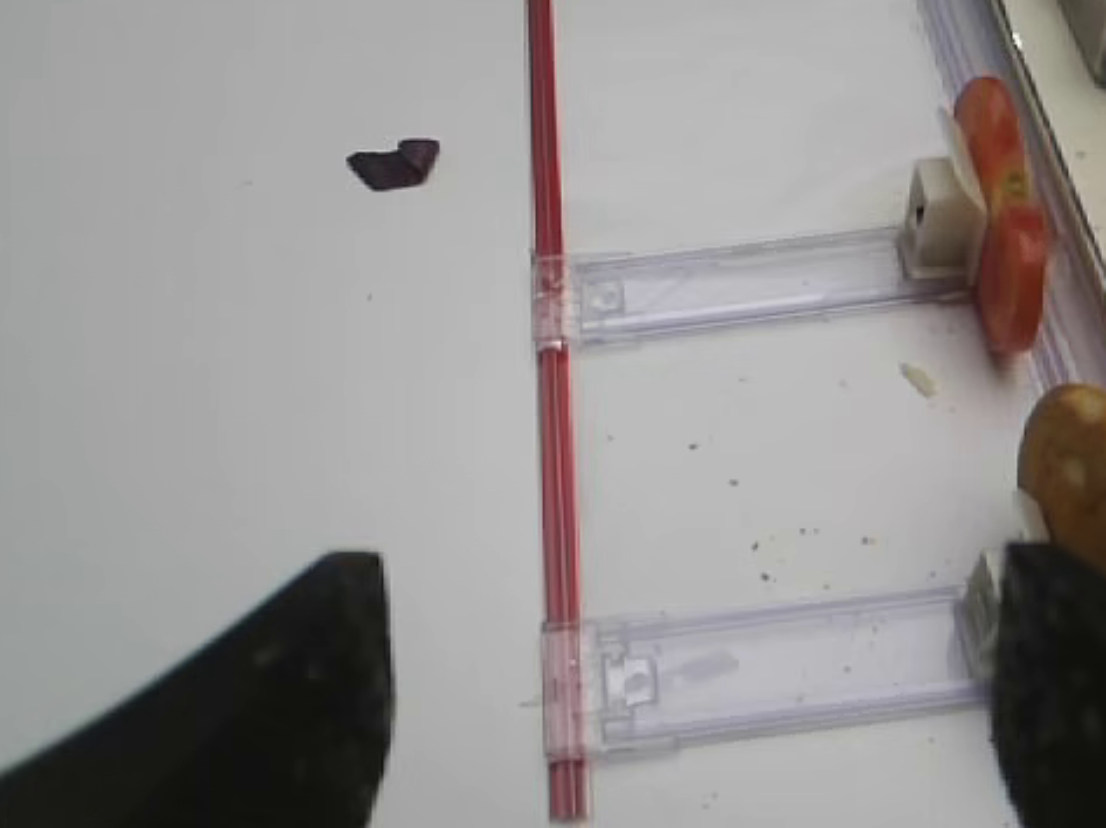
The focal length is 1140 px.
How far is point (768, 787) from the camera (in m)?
0.31
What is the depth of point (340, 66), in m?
0.49
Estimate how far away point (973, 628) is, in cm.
33.4
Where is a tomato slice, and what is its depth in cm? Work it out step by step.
Location: (1013, 263)
Edges: (1004, 354), (1016, 207)
Span in pixels = sqrt((1016 - 1004)**2 + (354 - 207)**2) = 147 px
True span ~ 4.7 cm
Distance from the camera = focal length * true span / span in pixels = 1140 * 4.7 / 147 = 36.4 cm
